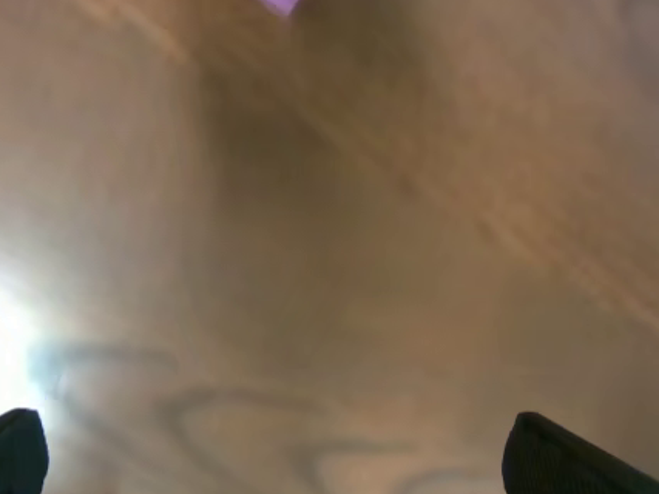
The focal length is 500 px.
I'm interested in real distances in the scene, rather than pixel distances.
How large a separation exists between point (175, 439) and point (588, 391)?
1.258 feet

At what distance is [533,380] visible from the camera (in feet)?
1.53

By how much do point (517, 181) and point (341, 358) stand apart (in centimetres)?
21.0

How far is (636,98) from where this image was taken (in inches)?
19.18

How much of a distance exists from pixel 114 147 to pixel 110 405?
0.17 metres

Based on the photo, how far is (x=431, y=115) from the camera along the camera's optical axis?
15.77 inches

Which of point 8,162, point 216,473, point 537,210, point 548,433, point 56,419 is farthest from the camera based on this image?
point 537,210

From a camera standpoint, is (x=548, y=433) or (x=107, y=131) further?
(x=107, y=131)

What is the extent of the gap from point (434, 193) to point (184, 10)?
8.91 inches

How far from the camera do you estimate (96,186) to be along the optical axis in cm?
30.4

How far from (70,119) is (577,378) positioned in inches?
18.84

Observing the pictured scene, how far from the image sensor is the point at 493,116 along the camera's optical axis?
424 millimetres

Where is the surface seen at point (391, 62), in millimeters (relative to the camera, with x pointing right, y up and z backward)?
(44, 137, -383)

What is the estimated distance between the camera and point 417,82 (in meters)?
0.39

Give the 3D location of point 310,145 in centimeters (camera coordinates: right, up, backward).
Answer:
(-1.5, 7.2, -36.2)

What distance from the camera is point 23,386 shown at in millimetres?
294

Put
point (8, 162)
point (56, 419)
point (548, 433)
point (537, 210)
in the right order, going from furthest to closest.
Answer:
point (537, 210)
point (56, 419)
point (8, 162)
point (548, 433)

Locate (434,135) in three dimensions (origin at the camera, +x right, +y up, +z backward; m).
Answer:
(0.080, 0.087, -0.403)

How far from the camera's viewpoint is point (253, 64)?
1.116 feet

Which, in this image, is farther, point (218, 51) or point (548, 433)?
point (218, 51)

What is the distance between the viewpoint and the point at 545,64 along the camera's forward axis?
442mm

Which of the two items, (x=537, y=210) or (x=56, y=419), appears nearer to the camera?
(x=56, y=419)

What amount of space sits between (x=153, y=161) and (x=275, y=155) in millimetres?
84
